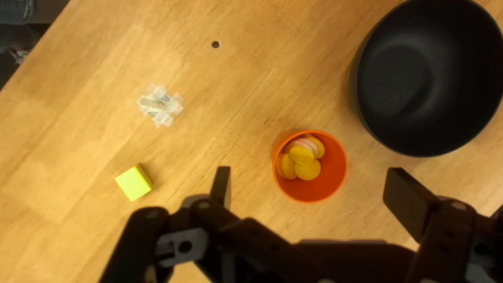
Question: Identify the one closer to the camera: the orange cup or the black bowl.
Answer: The orange cup

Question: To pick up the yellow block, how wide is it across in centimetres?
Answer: 3.2 cm

